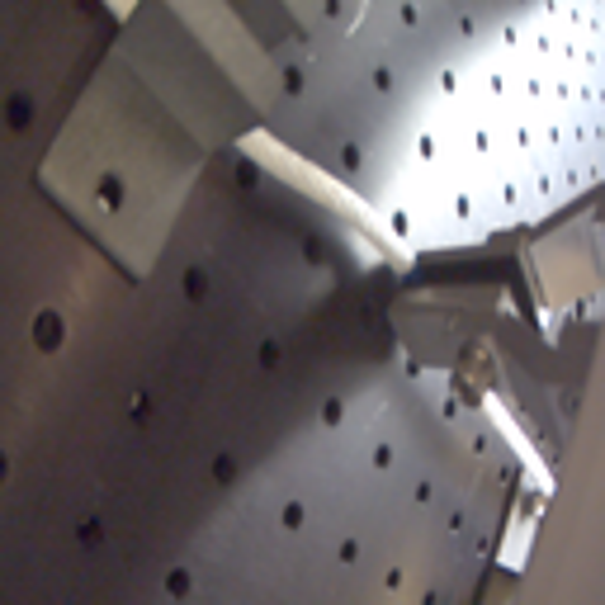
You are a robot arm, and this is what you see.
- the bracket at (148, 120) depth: 118 mm
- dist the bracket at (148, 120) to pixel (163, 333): 41 mm
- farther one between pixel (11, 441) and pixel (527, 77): pixel (527, 77)
